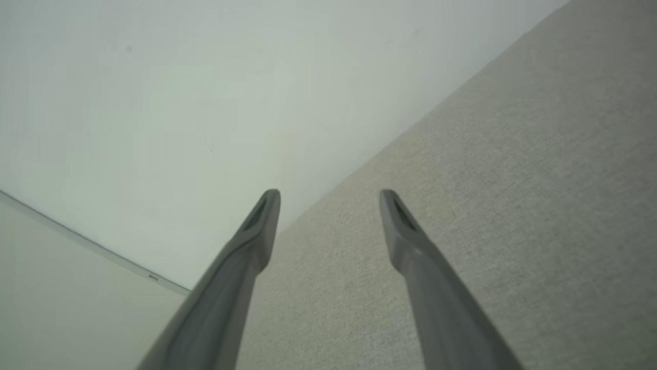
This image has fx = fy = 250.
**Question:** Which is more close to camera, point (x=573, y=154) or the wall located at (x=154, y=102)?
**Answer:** Point (x=573, y=154) sits closer.

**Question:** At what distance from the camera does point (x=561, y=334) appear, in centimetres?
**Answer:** Looks like 13.2 centimetres.

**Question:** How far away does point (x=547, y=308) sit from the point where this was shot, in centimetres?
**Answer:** Estimated at 14.4 centimetres.

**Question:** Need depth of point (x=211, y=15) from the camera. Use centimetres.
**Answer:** Approximately 51.9 centimetres.

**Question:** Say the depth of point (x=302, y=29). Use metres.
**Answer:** Depth: 0.521 metres.

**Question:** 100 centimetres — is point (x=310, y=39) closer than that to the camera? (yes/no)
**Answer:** Yes.

